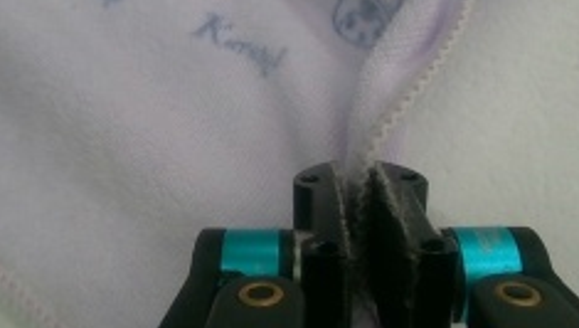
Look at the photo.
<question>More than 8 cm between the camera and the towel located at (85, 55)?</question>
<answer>yes</answer>
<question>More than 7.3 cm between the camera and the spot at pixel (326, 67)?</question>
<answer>yes</answer>
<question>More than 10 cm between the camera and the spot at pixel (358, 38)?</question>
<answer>yes</answer>
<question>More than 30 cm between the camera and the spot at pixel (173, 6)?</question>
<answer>no</answer>
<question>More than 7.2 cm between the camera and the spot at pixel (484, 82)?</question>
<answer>yes</answer>
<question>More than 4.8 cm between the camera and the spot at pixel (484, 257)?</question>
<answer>yes</answer>
